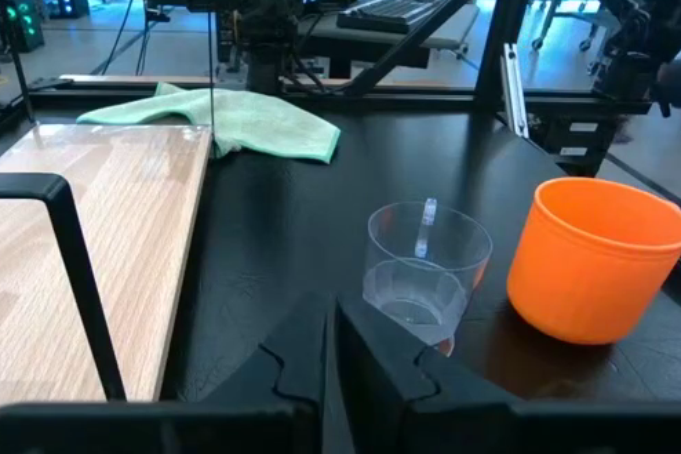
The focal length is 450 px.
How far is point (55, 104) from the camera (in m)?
0.664
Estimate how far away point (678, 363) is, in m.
0.287
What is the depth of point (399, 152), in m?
0.558
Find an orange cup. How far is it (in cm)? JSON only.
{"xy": [590, 253], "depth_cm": 25.7}
